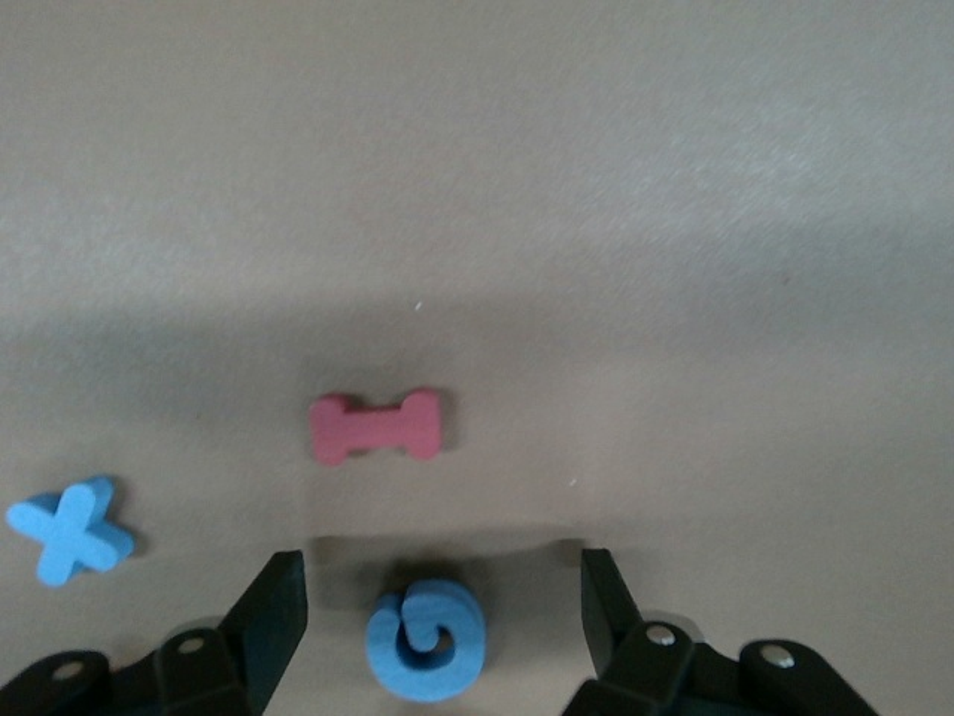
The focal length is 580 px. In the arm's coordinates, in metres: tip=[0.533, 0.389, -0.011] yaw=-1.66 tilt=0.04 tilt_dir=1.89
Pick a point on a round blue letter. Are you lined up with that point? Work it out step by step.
Round blue letter: at (427, 643)
Where the gripper would land: (442, 570)
Error right in the picture: about -0.004 m
Error up in the picture: about -0.013 m
Picture right, in the arm's axes = (cos(yaw), sin(yaw)) = (cos(-1.66), sin(-1.66)) = (-0.089, -0.996)
Picture up, in the arm's axes = (-sin(yaw), cos(yaw)) = (0.996, -0.089)
Move = error right * picture right + error up * picture up = -0.004 * (-0.089, -0.996) + (-0.013) * (0.996, -0.089) = (-0.013, 0.005) m
Target = tip + move = (0.533, 0.389) + (-0.013, 0.005) = (0.520, 0.394) m
Length of the move = sqrt((-0.013)^2 + 0.005^2) = 0.014 m
Lined up (within 0.02 m)? 0.014 < 0.02, so yes
